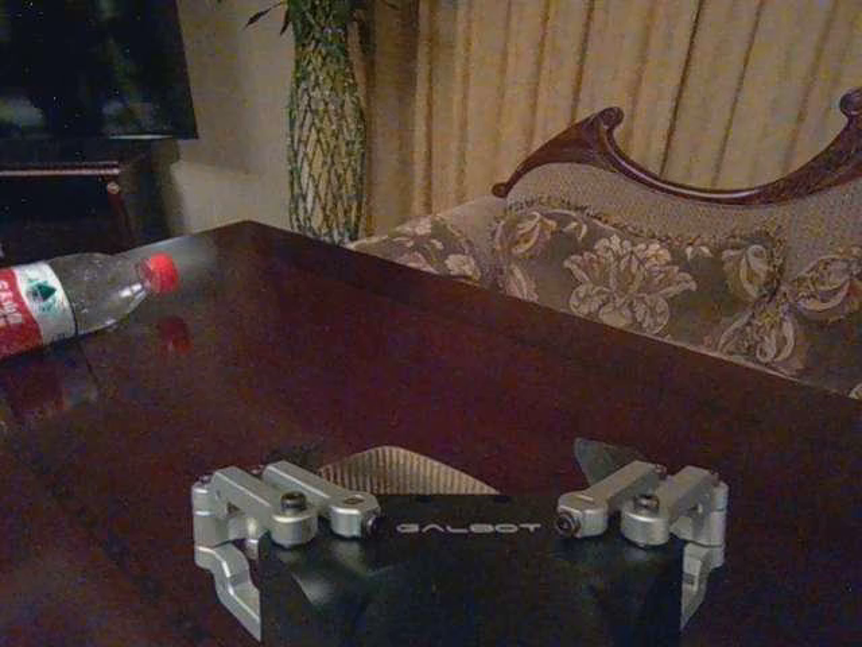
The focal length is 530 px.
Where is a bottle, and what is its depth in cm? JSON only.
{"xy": [55, 299], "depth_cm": 39.0}
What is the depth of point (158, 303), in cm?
48.4
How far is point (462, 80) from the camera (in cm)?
226.5
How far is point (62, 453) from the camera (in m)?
0.306
